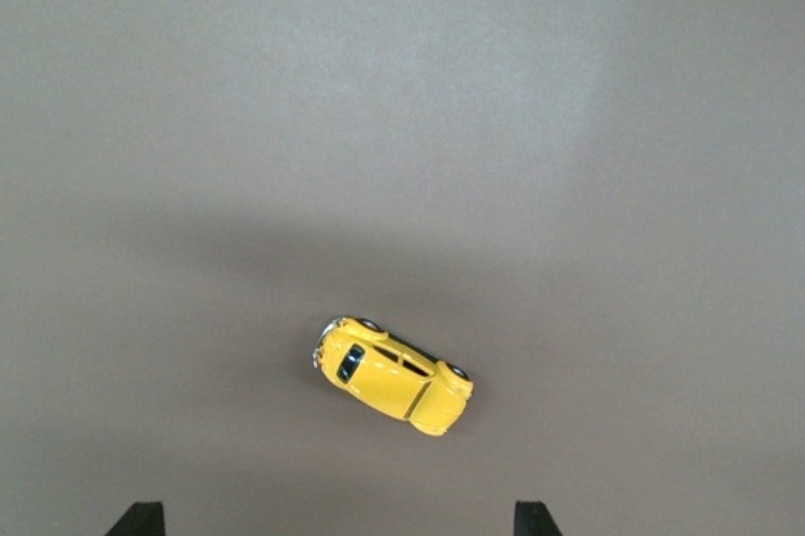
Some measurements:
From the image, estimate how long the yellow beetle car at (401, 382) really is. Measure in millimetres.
107mm
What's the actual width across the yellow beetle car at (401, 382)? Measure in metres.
0.049m
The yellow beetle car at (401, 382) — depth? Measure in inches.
14.9in
